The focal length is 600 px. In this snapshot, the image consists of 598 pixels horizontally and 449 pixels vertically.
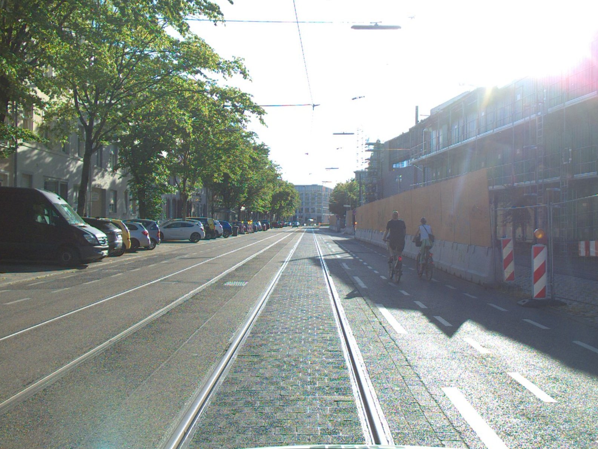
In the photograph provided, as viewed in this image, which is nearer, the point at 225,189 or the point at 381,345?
the point at 381,345

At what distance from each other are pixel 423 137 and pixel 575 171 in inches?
927

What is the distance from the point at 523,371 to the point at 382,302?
221 inches

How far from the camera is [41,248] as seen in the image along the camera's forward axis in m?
21.1

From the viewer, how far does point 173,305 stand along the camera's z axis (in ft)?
36.0

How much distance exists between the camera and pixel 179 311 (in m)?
10.2

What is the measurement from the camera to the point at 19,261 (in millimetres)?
22899

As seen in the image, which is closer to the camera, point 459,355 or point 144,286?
point 459,355

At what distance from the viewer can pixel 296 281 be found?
15.2 meters

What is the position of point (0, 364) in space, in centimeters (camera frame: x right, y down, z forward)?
(-310, 138, 642)

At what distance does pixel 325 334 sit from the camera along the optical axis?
824cm

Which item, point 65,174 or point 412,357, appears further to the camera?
point 65,174

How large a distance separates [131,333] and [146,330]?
0.30 metres

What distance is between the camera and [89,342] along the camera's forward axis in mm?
7695

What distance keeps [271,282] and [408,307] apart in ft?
16.3

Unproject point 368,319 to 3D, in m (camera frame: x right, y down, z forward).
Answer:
(1.10, 1.44, 9.53)

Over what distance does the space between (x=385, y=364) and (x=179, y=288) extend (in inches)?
319

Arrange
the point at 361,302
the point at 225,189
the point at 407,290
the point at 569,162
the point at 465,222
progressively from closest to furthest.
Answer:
1. the point at 361,302
2. the point at 407,290
3. the point at 465,222
4. the point at 569,162
5. the point at 225,189

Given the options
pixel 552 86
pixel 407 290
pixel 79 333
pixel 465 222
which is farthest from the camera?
pixel 552 86

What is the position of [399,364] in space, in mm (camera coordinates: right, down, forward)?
(1095, 1453, 6516)

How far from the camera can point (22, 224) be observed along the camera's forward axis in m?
21.1

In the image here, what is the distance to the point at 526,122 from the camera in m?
27.8

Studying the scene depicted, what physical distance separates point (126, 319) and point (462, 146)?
3202 centimetres
